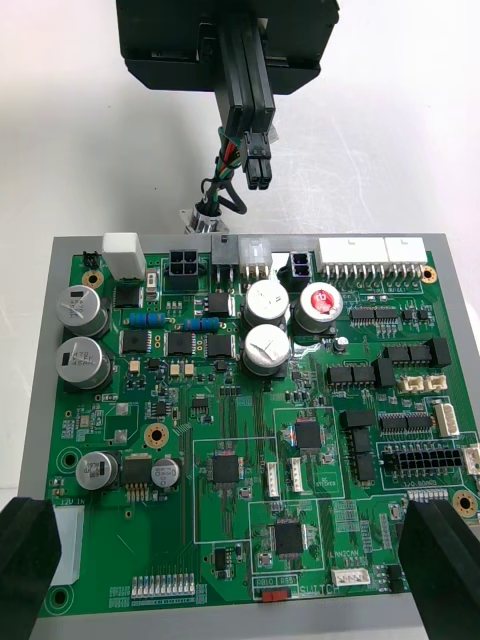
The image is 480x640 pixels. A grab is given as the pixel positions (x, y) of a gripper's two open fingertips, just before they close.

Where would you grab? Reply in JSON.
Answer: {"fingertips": [[218, 295], [341, 363]]}

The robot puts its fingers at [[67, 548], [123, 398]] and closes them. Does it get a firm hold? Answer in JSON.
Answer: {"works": true}

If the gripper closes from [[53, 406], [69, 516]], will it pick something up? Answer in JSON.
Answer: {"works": false, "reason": "slips"}

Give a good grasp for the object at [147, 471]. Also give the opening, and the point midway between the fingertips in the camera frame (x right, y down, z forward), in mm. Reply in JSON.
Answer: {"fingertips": [[60, 512], [165, 421]], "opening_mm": 48, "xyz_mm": [-44, 54, 146]}

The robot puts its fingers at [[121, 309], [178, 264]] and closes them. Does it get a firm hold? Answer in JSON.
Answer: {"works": false, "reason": "slips"}

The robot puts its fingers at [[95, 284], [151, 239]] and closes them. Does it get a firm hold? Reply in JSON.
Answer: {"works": true}

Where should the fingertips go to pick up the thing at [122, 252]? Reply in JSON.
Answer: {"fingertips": [[87, 260], [168, 267]]}

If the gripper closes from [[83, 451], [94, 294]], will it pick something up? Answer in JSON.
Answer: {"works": false, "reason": "blocked"}

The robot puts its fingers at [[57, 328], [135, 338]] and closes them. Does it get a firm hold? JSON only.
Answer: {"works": false, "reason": "slips"}

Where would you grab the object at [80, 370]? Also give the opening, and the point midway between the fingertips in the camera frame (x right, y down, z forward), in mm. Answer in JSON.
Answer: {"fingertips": [[20, 364], [154, 376]], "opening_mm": 54, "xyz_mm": [-59, 20, 157]}

